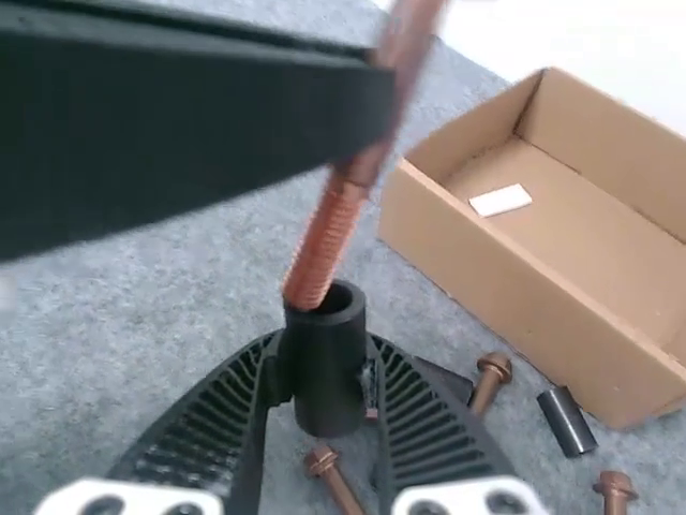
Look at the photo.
In this image, which is closer: the spot at pixel 442,239 or the upright black sleeve at 326,322? the upright black sleeve at 326,322
How far off is the spot at pixel 471,469 from whoever took this picture? about 83 mm
Looking at this photo, what's the depth of the spot at pixel 627,58? about 406 mm
How far into the scene is the spot at pixel 409,138, counting from the camera? about 405 mm
How far back from the lens is the spot at pixel 430,334? about 296 mm
Camera-to-spot at pixel 259,433 range? about 102 mm
Find the depth of the spot at pixel 255,443. about 97 mm
